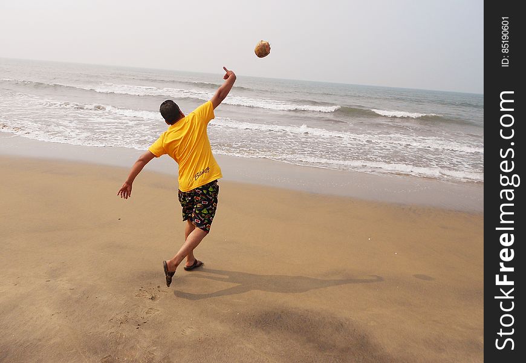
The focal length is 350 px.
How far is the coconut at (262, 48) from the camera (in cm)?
394.3
